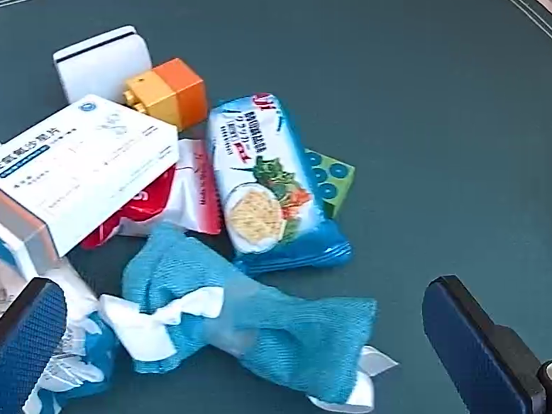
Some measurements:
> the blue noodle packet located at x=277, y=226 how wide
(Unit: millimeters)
44
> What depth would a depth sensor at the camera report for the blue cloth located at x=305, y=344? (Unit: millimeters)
141
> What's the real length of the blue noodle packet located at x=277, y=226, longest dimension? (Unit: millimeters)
89
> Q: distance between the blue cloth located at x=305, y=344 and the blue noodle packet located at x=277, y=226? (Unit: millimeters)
61
